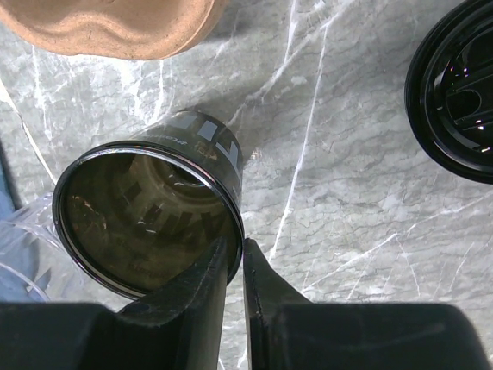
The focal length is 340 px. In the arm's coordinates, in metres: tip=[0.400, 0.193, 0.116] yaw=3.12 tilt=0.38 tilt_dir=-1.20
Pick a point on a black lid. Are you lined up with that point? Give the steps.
Black lid: at (460, 81)
Going straight down, the gripper lands at: (235, 242)
Offset right in the image: about 0.103 m
Offset up in the image: about 0.059 m
Image right, in the arm's axes = (cos(yaw), sin(yaw)) = (cos(3.12), sin(3.12)) = (-1.000, 0.022)
Image up, in the arm's axes = (-sin(yaw), cos(yaw)) = (-0.022, -1.000)
Move = offset right * image right + offset up * image up = 0.103 * (-1.000, 0.022) + 0.059 * (-0.022, -1.000) = (-0.104, -0.057) m
Goal = tip + move = (0.400, 0.193) + (-0.104, -0.057) = (0.296, 0.136) m
Distance to move = sqrt((-0.104)^2 + (-0.057)^2) = 0.119 m
Lined up (within 0.02 m)? 0.119 >= 0.02, so no
